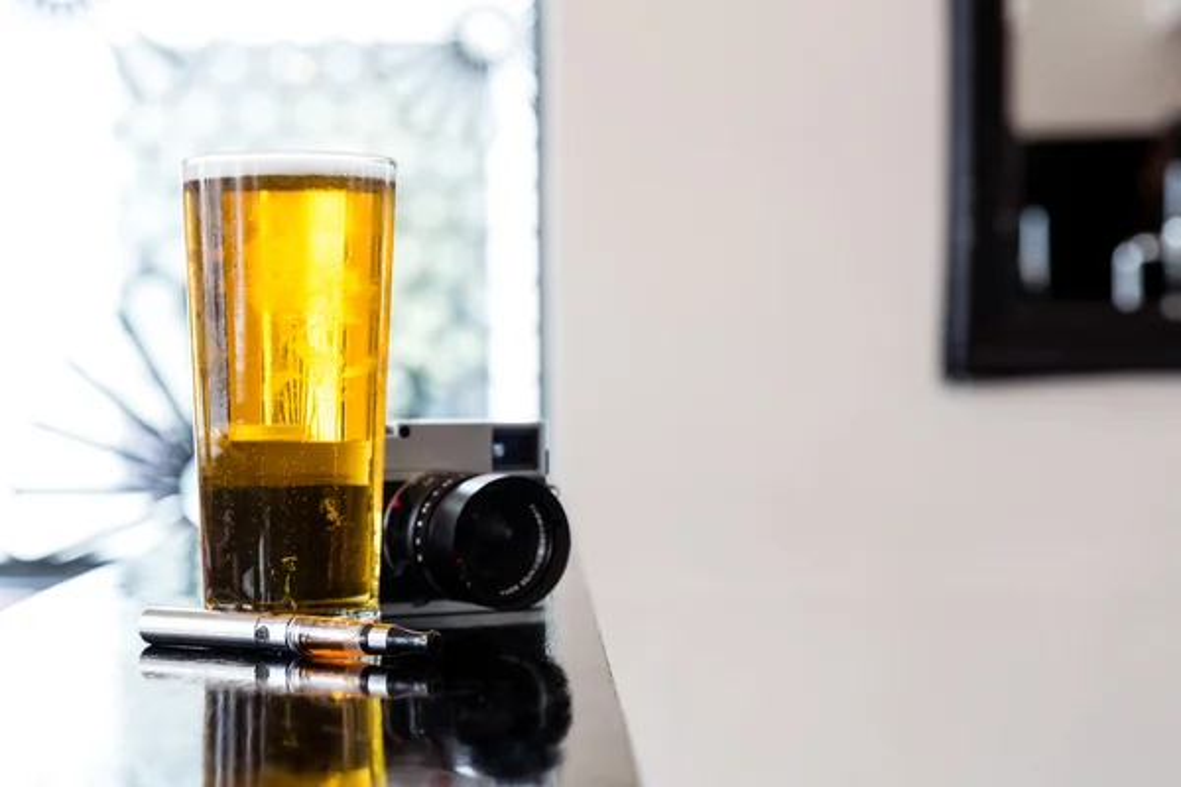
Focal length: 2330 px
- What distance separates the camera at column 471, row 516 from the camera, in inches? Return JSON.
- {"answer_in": 36.8}
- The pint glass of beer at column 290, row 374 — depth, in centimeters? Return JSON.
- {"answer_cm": 86.8}
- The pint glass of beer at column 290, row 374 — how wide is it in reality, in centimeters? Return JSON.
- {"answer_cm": 7.1}
